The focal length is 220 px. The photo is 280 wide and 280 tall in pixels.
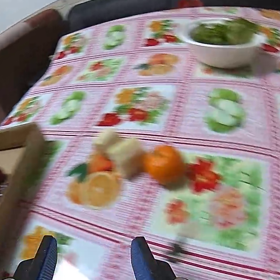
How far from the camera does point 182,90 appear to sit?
311mm

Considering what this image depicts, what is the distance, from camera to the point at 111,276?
5.83 inches

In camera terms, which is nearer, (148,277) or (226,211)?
(148,277)

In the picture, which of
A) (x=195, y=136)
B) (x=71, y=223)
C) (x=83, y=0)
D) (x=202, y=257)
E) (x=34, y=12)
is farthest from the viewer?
(x=34, y=12)

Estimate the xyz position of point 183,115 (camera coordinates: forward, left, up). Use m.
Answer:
(0.272, -0.055, 0.032)

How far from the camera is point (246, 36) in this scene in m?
0.299

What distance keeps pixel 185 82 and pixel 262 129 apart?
0.142m

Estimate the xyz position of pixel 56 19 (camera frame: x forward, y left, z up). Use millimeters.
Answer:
(1573, 623, 1059)

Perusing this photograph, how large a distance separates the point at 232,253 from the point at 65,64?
0.528 meters

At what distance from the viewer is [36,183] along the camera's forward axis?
9.75 inches

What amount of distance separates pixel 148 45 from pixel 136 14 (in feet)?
3.666

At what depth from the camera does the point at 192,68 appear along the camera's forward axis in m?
0.354

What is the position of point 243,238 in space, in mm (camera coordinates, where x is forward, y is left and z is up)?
(149, -86, -71)

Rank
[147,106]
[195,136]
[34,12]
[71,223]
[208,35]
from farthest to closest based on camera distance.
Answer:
[34,12]
[208,35]
[147,106]
[195,136]
[71,223]

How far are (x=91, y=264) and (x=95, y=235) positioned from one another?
2.7 cm

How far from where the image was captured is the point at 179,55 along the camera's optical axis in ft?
1.299

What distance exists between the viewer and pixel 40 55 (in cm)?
145.0

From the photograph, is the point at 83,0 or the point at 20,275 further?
the point at 83,0

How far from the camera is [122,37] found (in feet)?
1.584

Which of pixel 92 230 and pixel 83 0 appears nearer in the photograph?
pixel 92 230

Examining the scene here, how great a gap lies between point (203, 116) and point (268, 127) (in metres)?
0.082

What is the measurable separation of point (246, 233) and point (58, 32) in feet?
6.216

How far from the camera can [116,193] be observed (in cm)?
21.1
